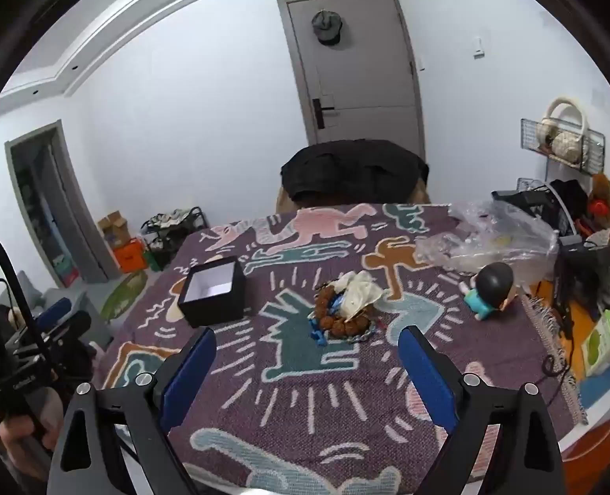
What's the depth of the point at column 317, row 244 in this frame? 0.55 m
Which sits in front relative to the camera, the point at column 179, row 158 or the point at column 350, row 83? the point at column 350, row 83
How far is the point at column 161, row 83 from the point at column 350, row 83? 1.54 m
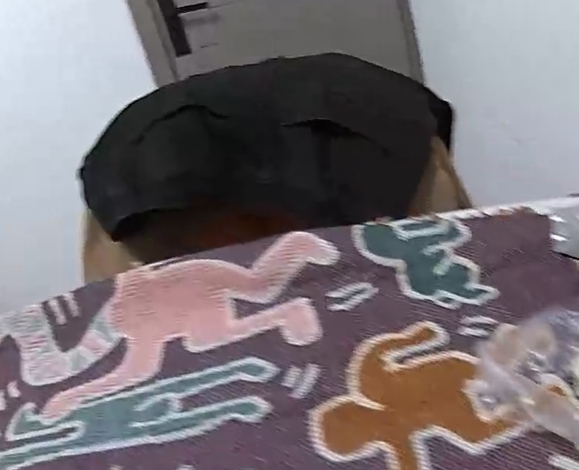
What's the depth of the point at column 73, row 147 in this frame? 1.56 m
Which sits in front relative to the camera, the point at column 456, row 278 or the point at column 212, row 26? the point at column 456, row 278
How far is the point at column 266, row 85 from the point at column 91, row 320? 0.39 m
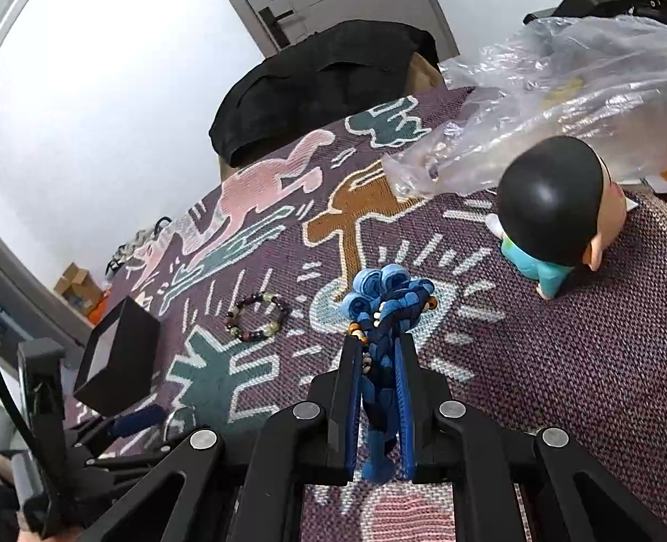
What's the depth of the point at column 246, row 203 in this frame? 0.49 m
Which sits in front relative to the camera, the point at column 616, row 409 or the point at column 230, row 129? the point at column 616, row 409
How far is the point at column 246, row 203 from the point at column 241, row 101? 0.32 m
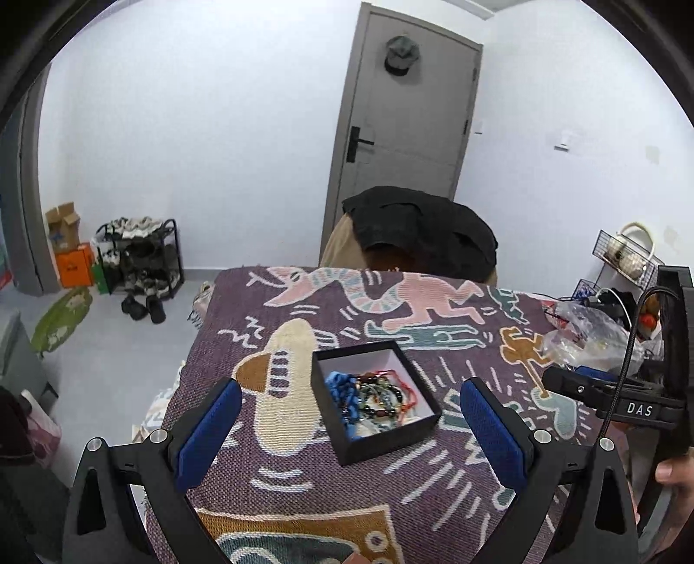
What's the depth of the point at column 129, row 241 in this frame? 1.27 m
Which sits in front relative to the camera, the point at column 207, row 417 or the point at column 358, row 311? the point at column 207, row 417
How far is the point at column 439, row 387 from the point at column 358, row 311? 0.19 m
